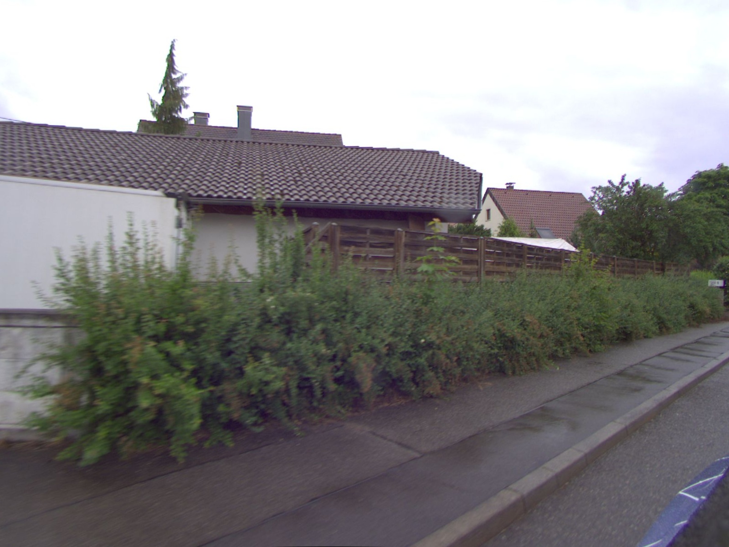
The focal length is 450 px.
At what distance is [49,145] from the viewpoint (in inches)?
337

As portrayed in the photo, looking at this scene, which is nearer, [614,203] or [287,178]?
[287,178]

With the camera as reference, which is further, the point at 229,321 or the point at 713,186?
the point at 713,186

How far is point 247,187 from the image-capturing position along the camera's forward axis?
741 cm

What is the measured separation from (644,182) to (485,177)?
10.2 metres

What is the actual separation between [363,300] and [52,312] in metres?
2.86

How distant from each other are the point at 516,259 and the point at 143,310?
6.97 m

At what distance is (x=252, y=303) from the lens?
157 inches

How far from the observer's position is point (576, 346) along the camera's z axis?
8008mm

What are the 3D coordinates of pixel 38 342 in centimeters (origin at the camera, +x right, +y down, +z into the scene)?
(-258, 52, 340)

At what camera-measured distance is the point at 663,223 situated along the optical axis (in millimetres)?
16230

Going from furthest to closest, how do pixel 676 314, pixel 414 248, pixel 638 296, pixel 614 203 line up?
pixel 614 203 > pixel 676 314 > pixel 638 296 > pixel 414 248

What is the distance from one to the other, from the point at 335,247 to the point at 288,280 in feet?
3.54

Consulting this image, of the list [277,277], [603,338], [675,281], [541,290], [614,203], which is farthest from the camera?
[614,203]

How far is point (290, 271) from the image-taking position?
16.2 ft

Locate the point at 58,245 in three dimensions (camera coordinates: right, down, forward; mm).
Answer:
(-3236, -289, 4551)

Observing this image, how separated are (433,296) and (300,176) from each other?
430 centimetres

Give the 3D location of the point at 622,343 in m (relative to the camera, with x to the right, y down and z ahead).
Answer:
(4.92, 1.30, 9.11)

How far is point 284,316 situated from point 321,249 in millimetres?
1123

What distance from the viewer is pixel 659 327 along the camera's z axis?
10.8 meters

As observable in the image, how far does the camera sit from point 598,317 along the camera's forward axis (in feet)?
26.9

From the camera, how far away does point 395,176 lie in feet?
30.5
